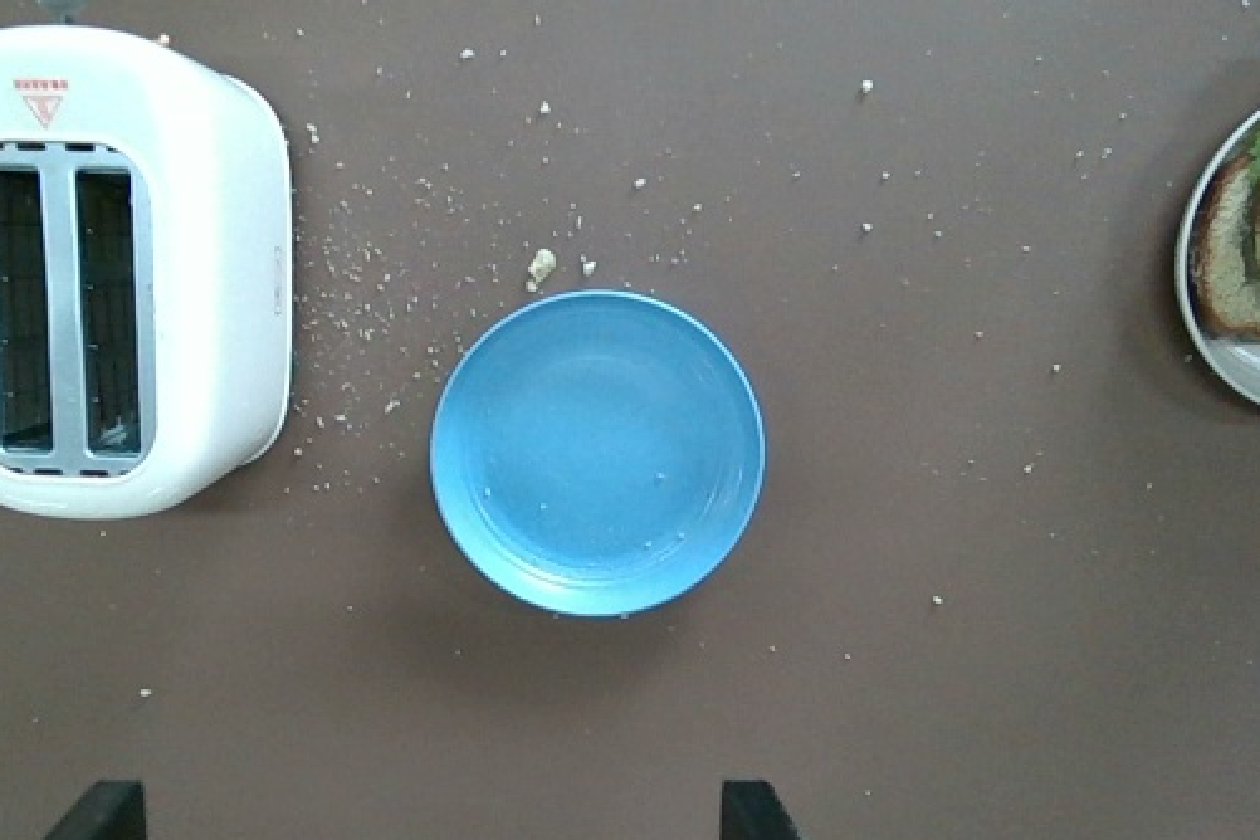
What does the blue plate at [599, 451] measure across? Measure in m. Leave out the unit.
0.197

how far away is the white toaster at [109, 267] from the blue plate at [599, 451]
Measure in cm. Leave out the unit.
29.4

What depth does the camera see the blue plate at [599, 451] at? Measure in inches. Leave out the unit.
23.3

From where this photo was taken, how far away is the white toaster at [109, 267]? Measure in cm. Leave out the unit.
44.7

